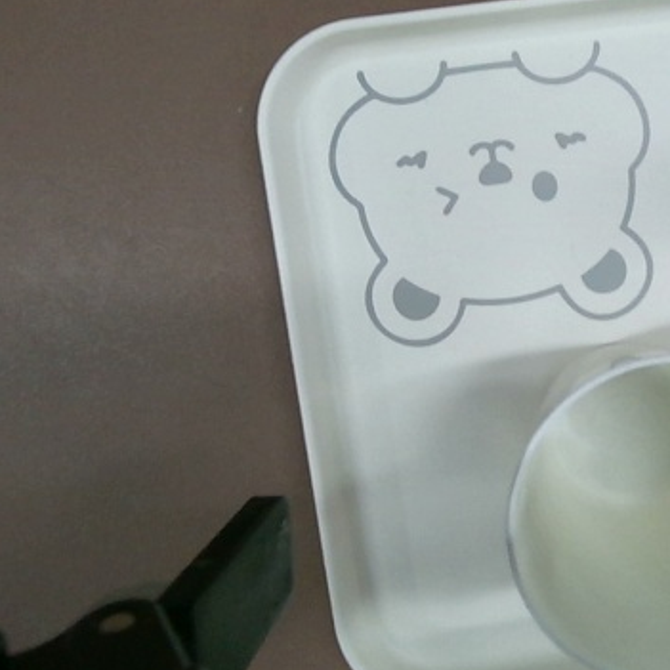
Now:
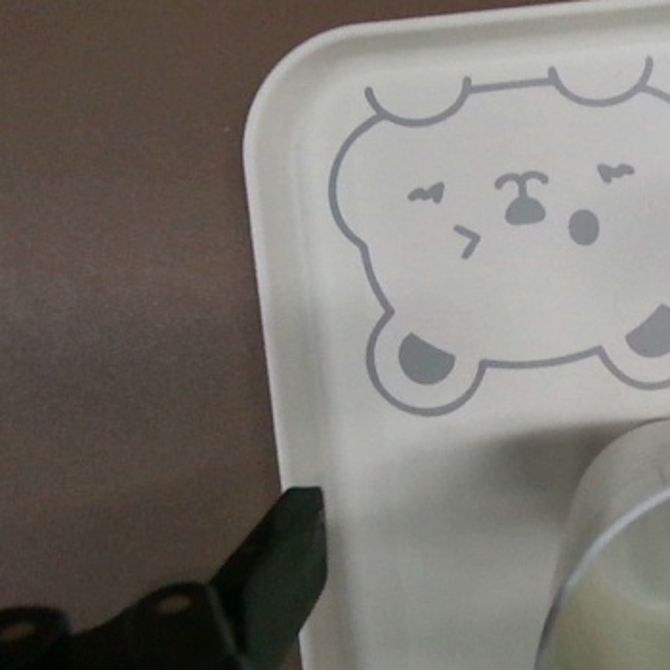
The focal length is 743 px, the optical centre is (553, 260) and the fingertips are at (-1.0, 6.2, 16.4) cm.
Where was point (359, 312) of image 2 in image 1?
[359, 261]
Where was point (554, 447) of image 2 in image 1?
[525, 368]
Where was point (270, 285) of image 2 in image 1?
[283, 239]
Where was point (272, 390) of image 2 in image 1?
[288, 326]
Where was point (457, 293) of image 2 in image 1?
[440, 243]
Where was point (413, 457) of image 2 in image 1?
[407, 380]
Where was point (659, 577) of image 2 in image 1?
[610, 472]
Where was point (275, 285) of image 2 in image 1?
[288, 239]
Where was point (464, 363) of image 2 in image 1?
[448, 302]
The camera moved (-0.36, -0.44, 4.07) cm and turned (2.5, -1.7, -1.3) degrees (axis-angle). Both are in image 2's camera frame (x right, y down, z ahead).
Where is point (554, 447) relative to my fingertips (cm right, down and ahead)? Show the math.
Same point in image 1: (525, 368)
Lens distortion: small
Corrected for the turn = (525, 368) rotated by (-2.5, 1.7, 1.3) degrees = (544, 401)
Shift in y = 401 - 447 = -46 px
Pixels from centre = 401 - 260 = 141 px
Depth = (focal length * move down - pixels from centre * move ahead) / shift = (743 * (-0.44) - 141 * 4.07) / (-46) = (-326.92 - 573.87) / (-46) = -900.79 / (-46) = 19.6 cm
Right of the camera = (x - centre x) * depth / focal length = (554 - 553) * 19.6 / 743 = 0.0 cm
Down from the camera = (y - centre y) * depth / focal length = (447 - 260) * 19.6 / 743 = 4.9 cm
From the fingertips = (right, down, depth) - fingertips = (0.0, 4.9, 19.6) - (-1.0, 6.2, 16.4) = (1.0, -1.3, 3.2) cm
Would the fingertips close on that exact spot? no
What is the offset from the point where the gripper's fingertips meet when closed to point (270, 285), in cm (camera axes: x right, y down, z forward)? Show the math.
Same point in image 1: (283, 239)
Lens distortion: small
Corrected for the turn = (283, 239) rotated by (-2.5, 1.7, 1.3) degrees = (308, 266)
Shift in x = 308 - 270 = 38 px
Pixels from centre = 308 - 553 = -245 px
Depth = (focal length * move right - pixels from centre * move ahead) / shift = (743 * (-0.36) - (-245) * 4.07) / 38 = (-267.48 - (-997.15)) / 38 = 729.67 / 38 = 19.2 cm
Right of the camera = (x - centre x) * depth / focal length = (270 - 553) * 19.2 / 743 = -7.3 cm
Down from the camera = (y - centre y) * depth / focal length = (285 - 260) * 19.2 / 743 = 0.6 cm
From the fingertips = (right, down, depth) - fingertips = (-7.3, 0.6, 19.2) - (-1.0, 6.2, 16.4) = (-6.3, -5.6, 2.8) cm
Would the fingertips close on that exact spot? no
